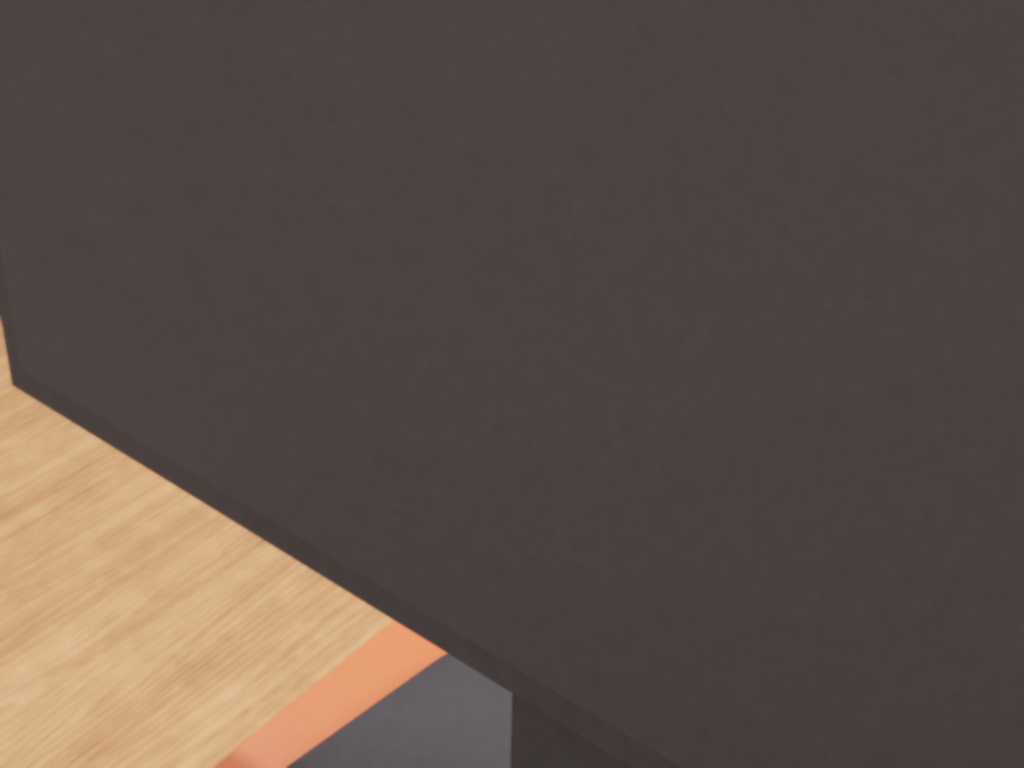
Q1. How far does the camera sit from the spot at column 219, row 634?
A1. 1636 mm

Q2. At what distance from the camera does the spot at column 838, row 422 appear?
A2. 339 mm

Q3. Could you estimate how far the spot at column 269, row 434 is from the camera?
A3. 493 mm

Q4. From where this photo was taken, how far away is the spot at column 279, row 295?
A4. 460 mm

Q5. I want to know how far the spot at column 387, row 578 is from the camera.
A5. 479 mm

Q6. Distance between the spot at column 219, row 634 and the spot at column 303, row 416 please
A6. 1212 mm

